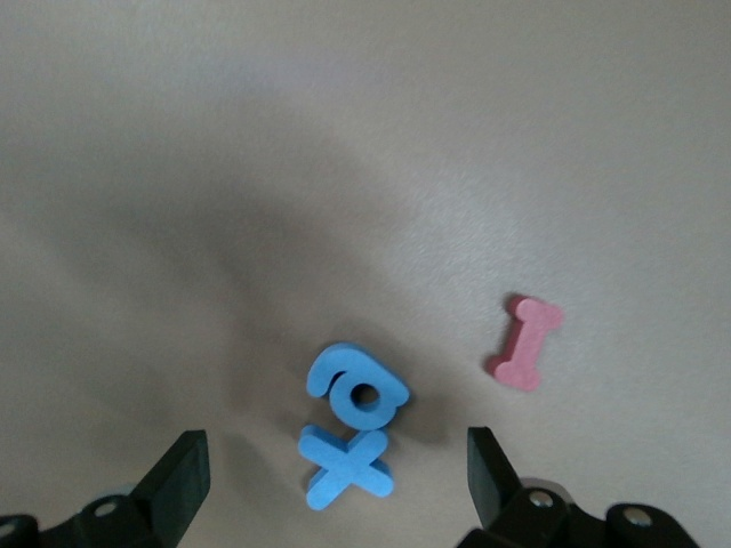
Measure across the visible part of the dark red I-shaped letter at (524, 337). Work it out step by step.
Actual size: about 3.3 cm
Edges: (507, 386), (539, 299)
Apparent size = sqrt((539 - 507)^2 + (386 - 299)^2) = 93 px
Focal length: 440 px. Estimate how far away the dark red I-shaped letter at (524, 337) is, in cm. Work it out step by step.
Distance = focal length * actual size / apparent size = 440 * 3.3 / 93 = 15.6 cm
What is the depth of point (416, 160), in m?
0.156
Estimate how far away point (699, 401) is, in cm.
16.9
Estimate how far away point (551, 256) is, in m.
0.161
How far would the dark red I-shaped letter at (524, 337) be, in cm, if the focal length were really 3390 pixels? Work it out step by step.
Distance = focal length * actual size / apparent size = 3390 * 3.3 / 93 = 120.3 cm
